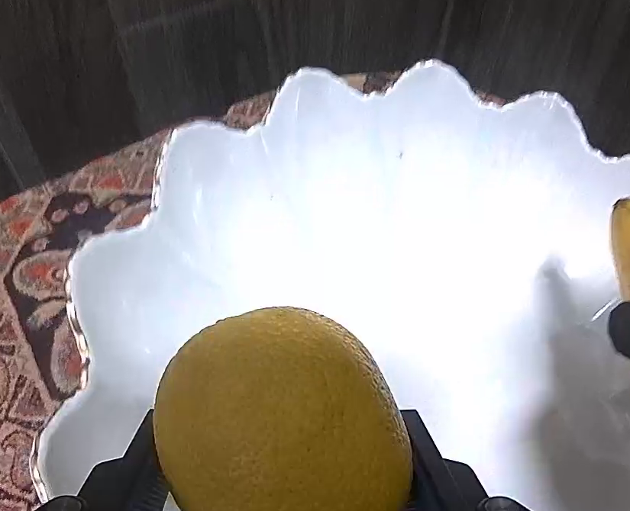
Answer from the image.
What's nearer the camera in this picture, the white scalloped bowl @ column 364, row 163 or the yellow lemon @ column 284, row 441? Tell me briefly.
The yellow lemon is in front.
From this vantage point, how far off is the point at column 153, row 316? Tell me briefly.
Approximately 15.1 cm.
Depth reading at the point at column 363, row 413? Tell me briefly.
It's roughly 8.1 cm from the lens.
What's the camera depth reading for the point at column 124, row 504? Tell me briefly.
About 7.1 cm from the camera.
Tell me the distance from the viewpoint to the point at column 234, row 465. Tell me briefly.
Roughly 7.3 cm.
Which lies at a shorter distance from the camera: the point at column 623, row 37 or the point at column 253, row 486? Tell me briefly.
The point at column 253, row 486 sits closer.
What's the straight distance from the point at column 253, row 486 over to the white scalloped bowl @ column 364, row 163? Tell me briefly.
roughly 16.4 cm
